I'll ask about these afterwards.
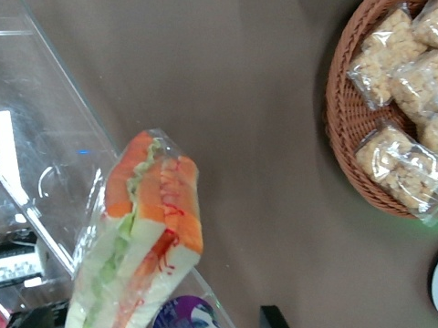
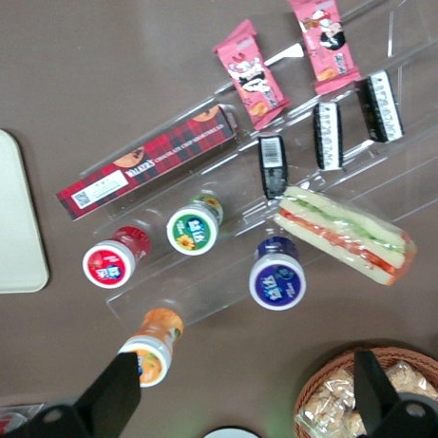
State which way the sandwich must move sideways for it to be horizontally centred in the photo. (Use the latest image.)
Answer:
left
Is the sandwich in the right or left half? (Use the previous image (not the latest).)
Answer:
left
